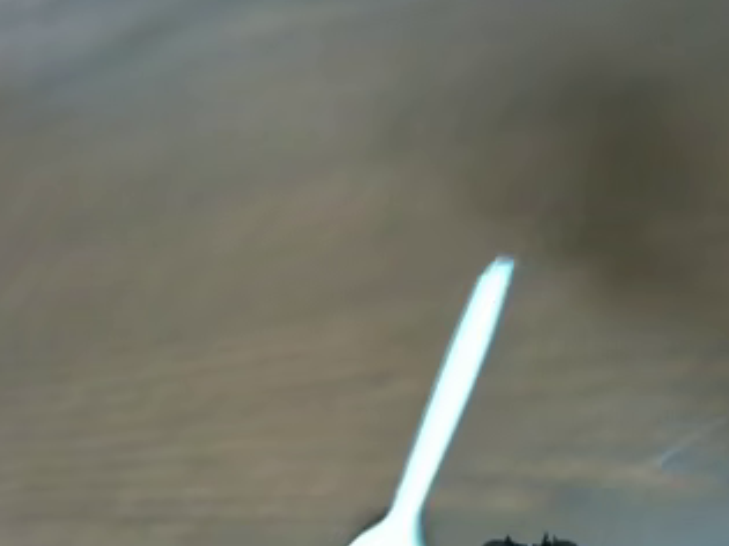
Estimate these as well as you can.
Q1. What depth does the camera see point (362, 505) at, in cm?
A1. I'd estimate 29.7 centimeters.

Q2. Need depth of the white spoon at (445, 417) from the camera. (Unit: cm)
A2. The white spoon at (445, 417) sits about 28.7 centimeters away.

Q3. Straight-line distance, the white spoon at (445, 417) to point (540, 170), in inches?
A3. 4.0 inches or so.

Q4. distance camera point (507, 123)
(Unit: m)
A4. It's roughly 0.297 meters from the lens.

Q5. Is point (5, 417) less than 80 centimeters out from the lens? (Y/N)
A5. Y

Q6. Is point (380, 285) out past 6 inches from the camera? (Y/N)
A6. Y

